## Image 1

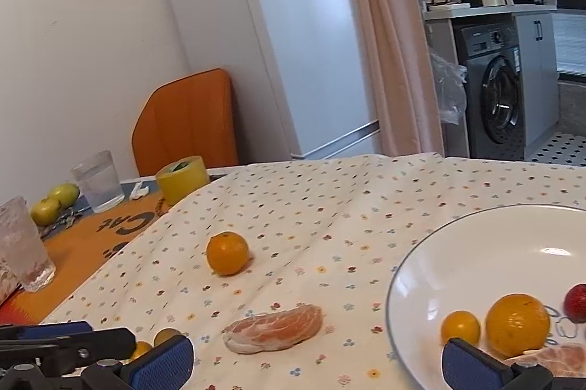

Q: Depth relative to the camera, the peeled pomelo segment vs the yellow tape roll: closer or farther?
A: closer
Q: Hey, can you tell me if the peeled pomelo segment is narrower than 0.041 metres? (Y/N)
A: Y
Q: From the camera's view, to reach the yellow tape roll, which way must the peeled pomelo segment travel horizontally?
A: left
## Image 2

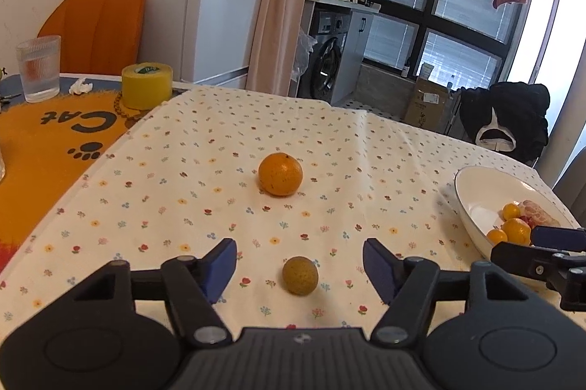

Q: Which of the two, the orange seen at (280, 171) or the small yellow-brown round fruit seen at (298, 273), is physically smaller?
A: small yellow-brown round fruit
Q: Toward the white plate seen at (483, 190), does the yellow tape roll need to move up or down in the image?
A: down
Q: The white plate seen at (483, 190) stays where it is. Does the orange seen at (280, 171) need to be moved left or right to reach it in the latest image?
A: right
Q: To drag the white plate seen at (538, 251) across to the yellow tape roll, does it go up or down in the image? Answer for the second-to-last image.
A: up
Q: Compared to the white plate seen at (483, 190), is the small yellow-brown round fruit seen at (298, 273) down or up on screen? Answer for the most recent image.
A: down
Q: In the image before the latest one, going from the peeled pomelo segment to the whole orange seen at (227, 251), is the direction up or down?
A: up
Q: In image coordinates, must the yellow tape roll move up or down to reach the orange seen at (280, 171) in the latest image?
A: down
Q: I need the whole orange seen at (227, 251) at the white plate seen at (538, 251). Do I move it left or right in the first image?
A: right
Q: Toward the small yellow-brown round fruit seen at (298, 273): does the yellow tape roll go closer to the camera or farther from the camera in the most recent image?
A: closer
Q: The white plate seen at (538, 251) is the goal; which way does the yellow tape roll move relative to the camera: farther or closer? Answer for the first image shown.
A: closer
